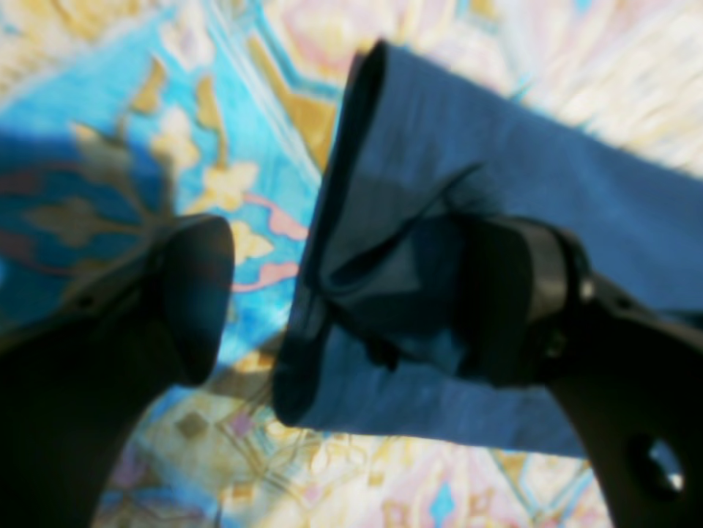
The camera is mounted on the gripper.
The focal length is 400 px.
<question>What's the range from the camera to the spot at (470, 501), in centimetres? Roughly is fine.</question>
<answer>18 centimetres.</answer>
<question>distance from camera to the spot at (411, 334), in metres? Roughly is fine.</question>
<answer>0.12 metres.</answer>
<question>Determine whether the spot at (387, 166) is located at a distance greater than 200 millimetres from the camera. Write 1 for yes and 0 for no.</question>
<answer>0</answer>
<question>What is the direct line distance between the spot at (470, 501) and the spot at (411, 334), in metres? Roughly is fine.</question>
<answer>0.12 metres.</answer>
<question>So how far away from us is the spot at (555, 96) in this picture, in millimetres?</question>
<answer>143 millimetres.</answer>
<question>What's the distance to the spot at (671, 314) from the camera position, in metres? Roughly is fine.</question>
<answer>0.15 metres.</answer>
